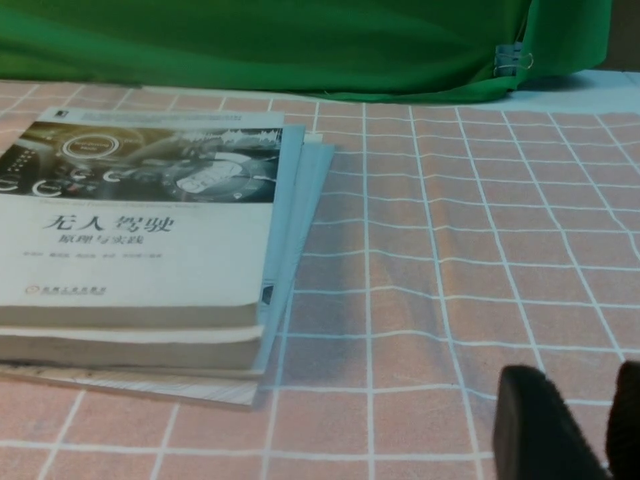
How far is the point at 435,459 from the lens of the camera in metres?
0.248

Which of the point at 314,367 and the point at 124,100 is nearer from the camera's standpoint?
the point at 314,367

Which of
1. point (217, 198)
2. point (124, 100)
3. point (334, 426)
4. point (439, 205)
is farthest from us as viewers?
point (124, 100)

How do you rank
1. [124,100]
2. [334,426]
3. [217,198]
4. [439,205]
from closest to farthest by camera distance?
1. [334,426]
2. [217,198]
3. [439,205]
4. [124,100]

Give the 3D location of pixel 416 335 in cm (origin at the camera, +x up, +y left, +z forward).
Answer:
(-5.0, -5.0, 31.1)

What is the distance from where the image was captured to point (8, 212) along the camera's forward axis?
32.8 centimetres

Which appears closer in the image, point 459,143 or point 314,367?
point 314,367

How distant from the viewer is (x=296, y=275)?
35.3 centimetres

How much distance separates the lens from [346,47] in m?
0.567

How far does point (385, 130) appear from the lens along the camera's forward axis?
532 millimetres

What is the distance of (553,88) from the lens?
62.8 cm

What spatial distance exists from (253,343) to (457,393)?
0.321 ft

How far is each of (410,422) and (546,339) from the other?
0.312ft

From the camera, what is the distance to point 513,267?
36.3 centimetres

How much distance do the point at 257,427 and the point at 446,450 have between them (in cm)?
8.2

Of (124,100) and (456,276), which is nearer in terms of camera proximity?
(456,276)

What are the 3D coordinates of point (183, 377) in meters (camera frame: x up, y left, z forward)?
(-0.063, 0.062, 0.281)

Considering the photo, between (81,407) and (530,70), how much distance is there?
0.501 meters

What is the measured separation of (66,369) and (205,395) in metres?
0.065

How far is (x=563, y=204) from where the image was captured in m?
0.425

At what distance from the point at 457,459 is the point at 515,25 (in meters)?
0.442

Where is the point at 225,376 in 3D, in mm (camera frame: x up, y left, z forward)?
(-62, 43, 279)

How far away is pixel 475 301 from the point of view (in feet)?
1.100
